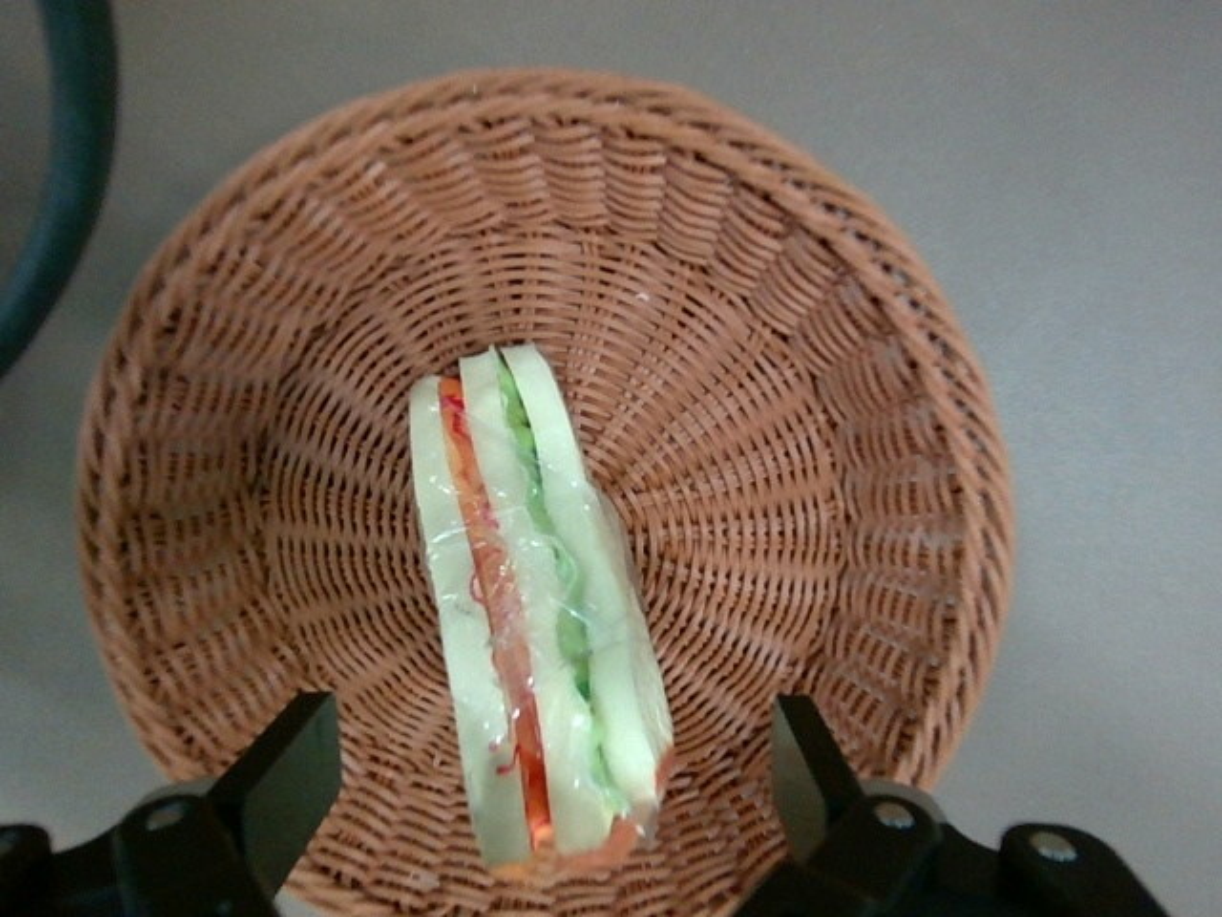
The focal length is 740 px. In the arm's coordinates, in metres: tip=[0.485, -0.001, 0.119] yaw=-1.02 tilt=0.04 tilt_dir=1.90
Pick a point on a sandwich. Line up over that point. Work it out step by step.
Sandwich: pixel (537, 631)
Going straight down, the gripper lands at: (570, 665)
Offset right in the image ≈ -0.009 m
Offset up in the image ≈ 0.007 m
Image right, in the arm's axes = (cos(yaw), sin(yaw)) = (cos(-1.02), sin(-1.02)) = (0.523, -0.852)
Image up, in the arm's axes = (-sin(yaw), cos(yaw)) = (0.852, 0.523)
Move = offset right * image right + offset up * image up = -0.009 * (0.523, -0.852) + 0.007 * (0.852, 0.523) = (0.001, 0.011) m
Goal = tip + move = (0.485, -0.001) + (0.001, 0.011) = (0.486, 0.010) m
Length of the move = sqrt(0.001^2 + 0.011^2) = 0.011 m
Already lined up (within 0.02 m)? 0.011 < 0.02, so yes
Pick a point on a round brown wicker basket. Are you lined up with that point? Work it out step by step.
Round brown wicker basket: pixel (802, 383)
Going straight down, the gripper lands at: (570, 665)
Offset right in the image ≈ 0.074 m
Offset up in the image ≈ 0.066 m
Image right, in the arm's axes = (cos(yaw), sin(yaw)) = (cos(-1.02), sin(-1.02)) = (0.523, -0.852)
Image up, in the arm's axes = (-sin(yaw), cos(yaw)) = (0.852, 0.523)
Move = offset right * image right + offset up * image up = 0.074 * (0.523, -0.852) + 0.066 * (0.852, 0.523) = (0.095, -0.029) m
Goal = tip + move = (0.485, -0.001) + (0.095, -0.029) = (0.580, -0.030) m
Length of the move = sqrt(0.095^2 + (-0.029)^2) = 0.099 m
Lined up (within 0.02 m)? 0.099 >= 0.02, so no
